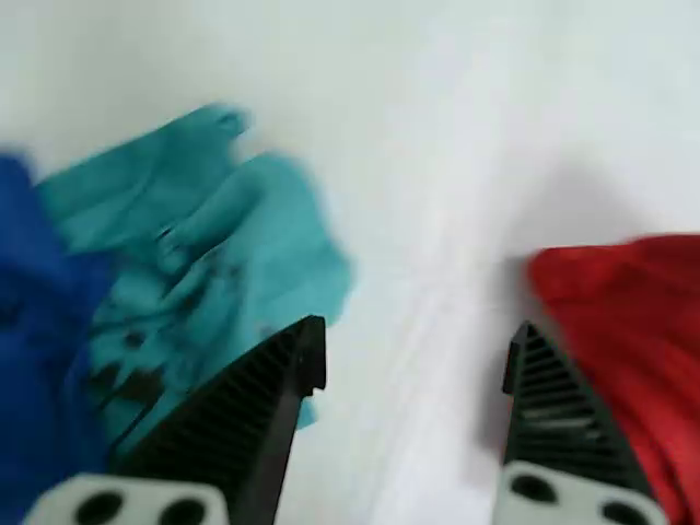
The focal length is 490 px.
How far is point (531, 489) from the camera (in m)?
0.076
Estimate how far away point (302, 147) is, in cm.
26.3
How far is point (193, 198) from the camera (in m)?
0.245
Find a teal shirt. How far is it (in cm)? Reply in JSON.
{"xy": [209, 264], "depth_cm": 22.5}
